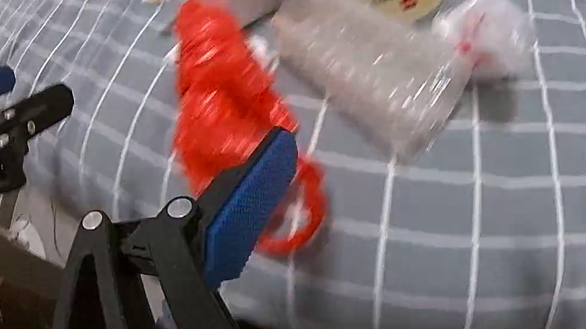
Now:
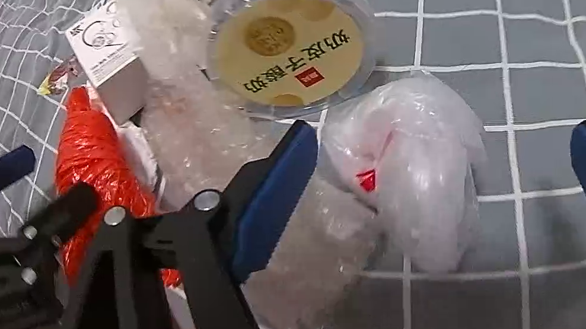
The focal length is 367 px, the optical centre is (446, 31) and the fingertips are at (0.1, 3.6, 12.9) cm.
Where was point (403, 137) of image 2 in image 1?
[489, 21]
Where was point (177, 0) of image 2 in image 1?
out of view
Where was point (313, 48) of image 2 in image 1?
out of view
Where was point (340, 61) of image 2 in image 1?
out of view
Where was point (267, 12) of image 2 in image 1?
out of view
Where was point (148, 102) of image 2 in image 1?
[281, 7]
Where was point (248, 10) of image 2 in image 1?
out of view
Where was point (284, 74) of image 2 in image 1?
out of view
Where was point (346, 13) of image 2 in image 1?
out of view
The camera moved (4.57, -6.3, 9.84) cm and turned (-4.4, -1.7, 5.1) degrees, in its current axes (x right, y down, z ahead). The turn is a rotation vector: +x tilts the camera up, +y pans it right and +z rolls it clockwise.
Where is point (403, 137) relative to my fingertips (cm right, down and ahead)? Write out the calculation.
Same point in image 1: (489, 21)
Lens distortion: small
With the camera's turn undone = (489, 21) rotated by (4.4, 1.7, -5.1) degrees = (498, -12)
Parallax in y = -12 − 137 = -149 px
Pixels from centre = -12 − 31 = -43 px
Depth = (focal length × move down − pixels from centre × move ahead) / parallax = (367 × (-6.3) − (-43) × 9.84) / (-149) = (-2312.1 − (-423.12)) / (-149) = -1888.98 / (-149) = 12.7 cm
Right of the camera ≈ -1.6 cm
Down from the camera ≈ 3.8 cm
Offset = (right, down, depth) − fingertips = (-1.6, 3.8, 12.7) − (0.1, 3.6, 12.9) = (-1.7, 0.2, -0.2) cm
Is that point where the fingertips would close? yes
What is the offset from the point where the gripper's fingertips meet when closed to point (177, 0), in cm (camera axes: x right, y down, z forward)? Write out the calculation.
Same point in image 1: out of view, so can't triangulate
Depth by eye ≈ 17.8 cm
Right of the camera ≈ -16.4 cm
Down from the camera ≈ -1.9 cm
Offset = (right, down, depth) − fingertips = (-16.4, -1.9, 17.8) − (0.1, 3.6, 12.9) = (-16.5, -5.5, 4.9) cm
Is that point where the fingertips would close? no
